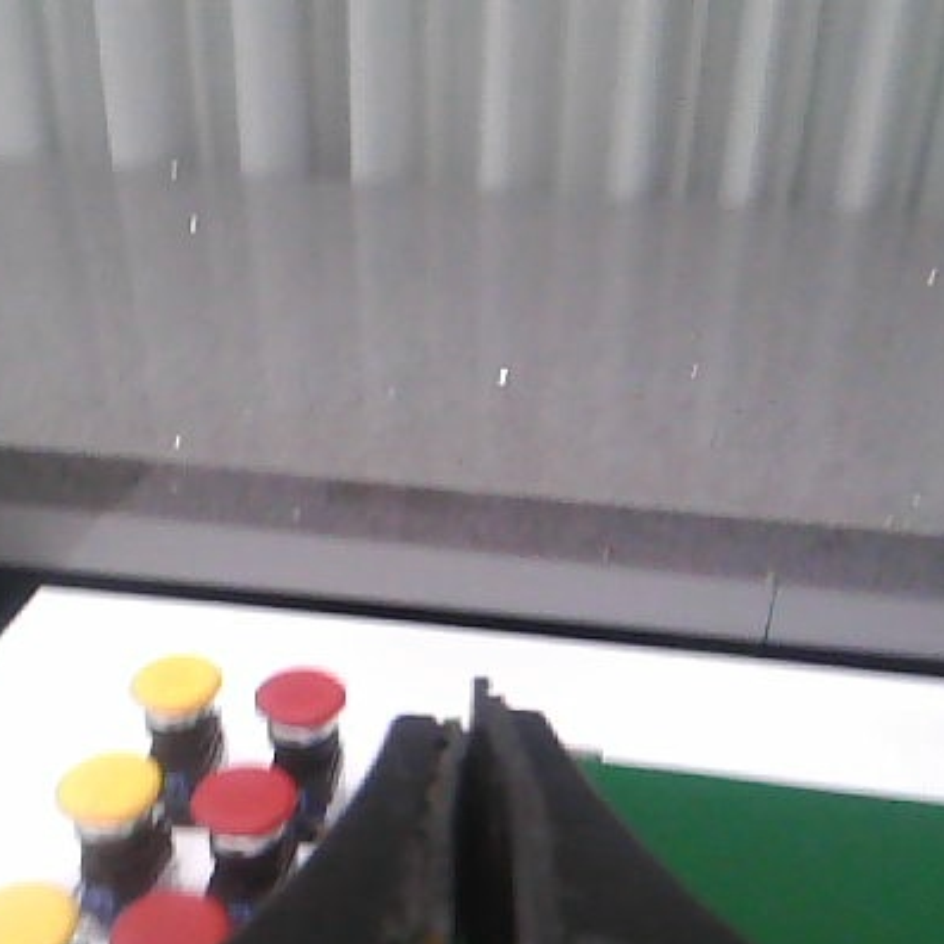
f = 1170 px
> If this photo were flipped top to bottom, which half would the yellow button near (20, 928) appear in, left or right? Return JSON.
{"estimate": "left"}
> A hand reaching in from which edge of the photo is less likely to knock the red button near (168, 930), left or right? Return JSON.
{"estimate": "right"}
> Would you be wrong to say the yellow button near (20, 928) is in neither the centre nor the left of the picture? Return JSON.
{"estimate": "yes"}
